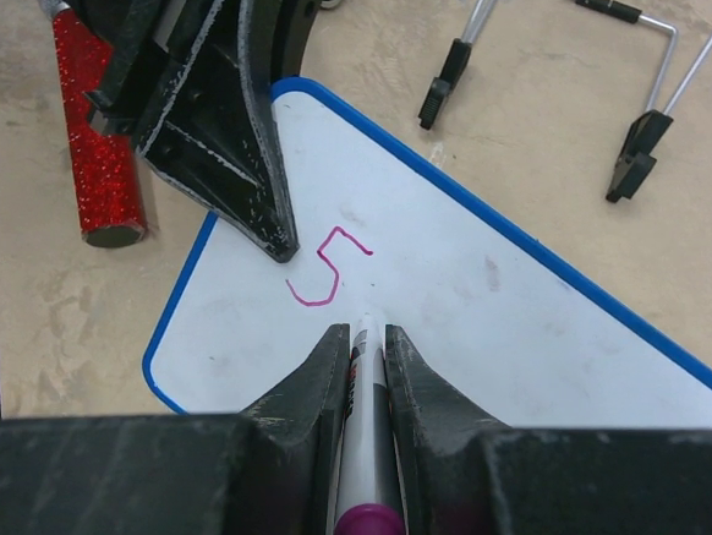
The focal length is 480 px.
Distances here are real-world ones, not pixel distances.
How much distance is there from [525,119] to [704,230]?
6.05 inches

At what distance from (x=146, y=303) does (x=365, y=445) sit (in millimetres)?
295

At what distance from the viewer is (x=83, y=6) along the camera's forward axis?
0.211 metres

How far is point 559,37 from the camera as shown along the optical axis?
393 millimetres

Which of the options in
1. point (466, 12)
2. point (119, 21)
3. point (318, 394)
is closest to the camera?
point (318, 394)

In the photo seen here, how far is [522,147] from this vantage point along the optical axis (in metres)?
0.366

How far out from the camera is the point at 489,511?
0.039m

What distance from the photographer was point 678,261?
332 millimetres

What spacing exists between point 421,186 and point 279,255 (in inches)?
2.97

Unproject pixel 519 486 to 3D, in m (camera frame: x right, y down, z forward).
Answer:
(0.011, 0.015, 0.032)

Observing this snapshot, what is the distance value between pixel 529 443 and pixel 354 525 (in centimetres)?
5.1

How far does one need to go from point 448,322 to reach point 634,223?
8.48 inches

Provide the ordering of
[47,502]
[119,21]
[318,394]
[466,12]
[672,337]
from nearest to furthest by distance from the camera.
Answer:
[47,502] → [318,394] → [119,21] → [672,337] → [466,12]

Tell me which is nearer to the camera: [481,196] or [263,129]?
[263,129]

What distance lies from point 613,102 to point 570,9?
0.094 metres

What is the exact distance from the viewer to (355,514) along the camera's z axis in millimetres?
75

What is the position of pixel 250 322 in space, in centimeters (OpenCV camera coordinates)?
(-5.6, 2.9, 25.6)

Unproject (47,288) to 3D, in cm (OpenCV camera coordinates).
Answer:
(-22.3, 1.5, 35.2)

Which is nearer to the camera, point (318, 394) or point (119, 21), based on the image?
point (318, 394)

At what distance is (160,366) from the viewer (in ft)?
0.944

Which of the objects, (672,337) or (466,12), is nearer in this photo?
(672,337)

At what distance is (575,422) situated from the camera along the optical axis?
0.200 meters

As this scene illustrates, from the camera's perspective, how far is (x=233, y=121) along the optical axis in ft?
0.691
